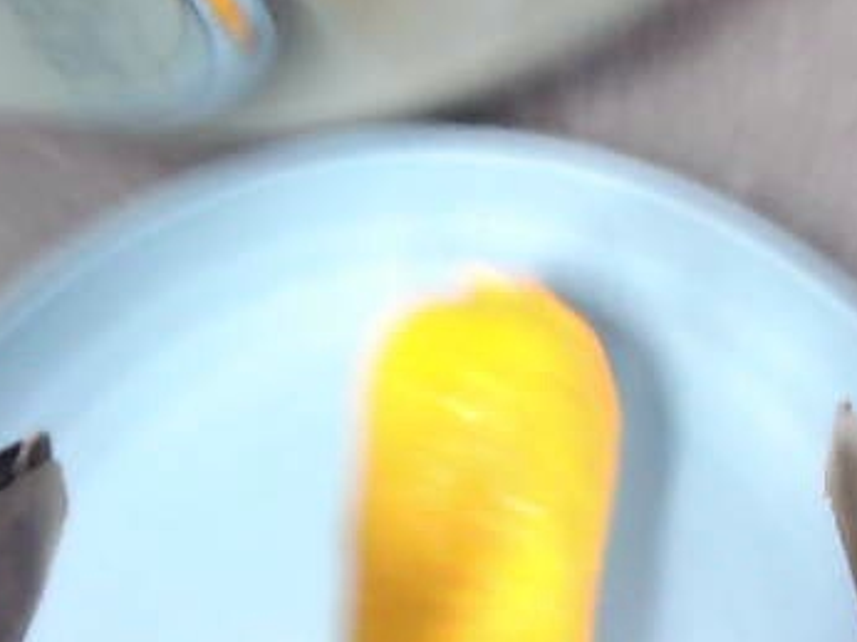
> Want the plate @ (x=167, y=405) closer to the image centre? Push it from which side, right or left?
left
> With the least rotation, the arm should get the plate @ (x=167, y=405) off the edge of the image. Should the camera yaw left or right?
right
